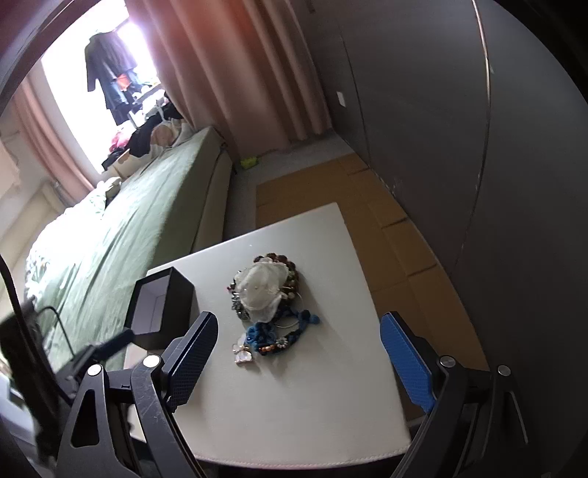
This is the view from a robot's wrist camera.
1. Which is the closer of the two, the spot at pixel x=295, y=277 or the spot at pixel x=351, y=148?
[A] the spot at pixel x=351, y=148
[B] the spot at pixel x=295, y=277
B
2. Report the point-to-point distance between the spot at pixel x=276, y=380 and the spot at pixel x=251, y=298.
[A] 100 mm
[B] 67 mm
A
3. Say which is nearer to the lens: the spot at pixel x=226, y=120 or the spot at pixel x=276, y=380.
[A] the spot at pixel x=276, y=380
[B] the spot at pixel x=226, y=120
A
